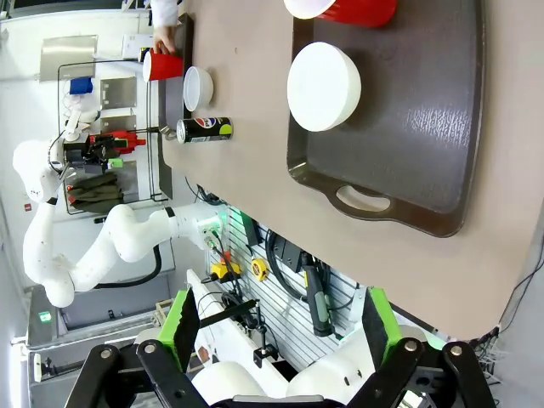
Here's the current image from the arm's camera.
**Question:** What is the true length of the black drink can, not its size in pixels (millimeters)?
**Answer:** 123 mm.

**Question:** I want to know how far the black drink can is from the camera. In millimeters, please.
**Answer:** 622 mm.

